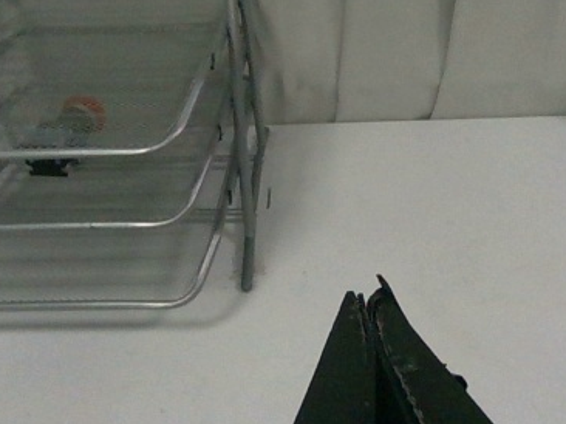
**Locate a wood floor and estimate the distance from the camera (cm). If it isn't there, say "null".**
null

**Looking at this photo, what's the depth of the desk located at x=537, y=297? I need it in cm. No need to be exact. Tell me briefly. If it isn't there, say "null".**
About 48 cm.

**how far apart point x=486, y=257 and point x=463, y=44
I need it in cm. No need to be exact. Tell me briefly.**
Around 25 cm, point to point.

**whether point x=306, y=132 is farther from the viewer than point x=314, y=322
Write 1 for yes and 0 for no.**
1

